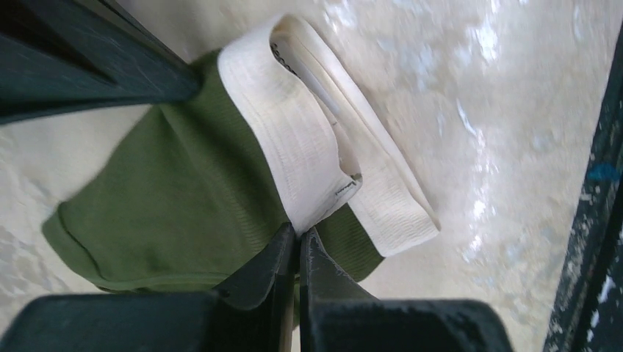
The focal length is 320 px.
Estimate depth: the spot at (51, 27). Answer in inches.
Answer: About 4 inches
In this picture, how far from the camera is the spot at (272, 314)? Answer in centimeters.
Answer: About 6 centimeters
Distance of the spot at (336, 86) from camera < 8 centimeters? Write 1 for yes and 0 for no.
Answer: 0
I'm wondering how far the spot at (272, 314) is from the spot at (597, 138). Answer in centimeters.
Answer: About 19 centimeters
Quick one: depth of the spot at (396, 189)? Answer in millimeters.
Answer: About 177 millimeters
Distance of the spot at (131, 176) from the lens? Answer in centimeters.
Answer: About 20 centimeters
